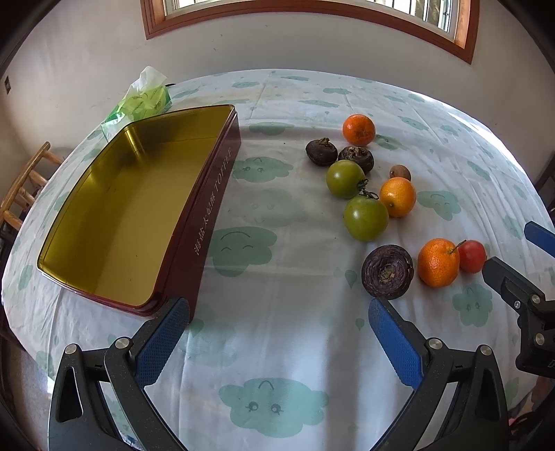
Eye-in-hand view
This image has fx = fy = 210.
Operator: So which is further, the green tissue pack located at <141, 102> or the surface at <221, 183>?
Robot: the green tissue pack located at <141, 102>
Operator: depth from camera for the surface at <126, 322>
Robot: 0.130 m
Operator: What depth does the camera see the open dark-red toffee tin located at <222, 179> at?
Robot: 0.191 m
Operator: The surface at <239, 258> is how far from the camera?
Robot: 0.163 m
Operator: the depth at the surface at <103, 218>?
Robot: 0.188 m
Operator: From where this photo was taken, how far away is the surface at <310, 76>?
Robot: 0.427 m
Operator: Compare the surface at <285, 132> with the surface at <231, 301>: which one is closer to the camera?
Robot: the surface at <231, 301>
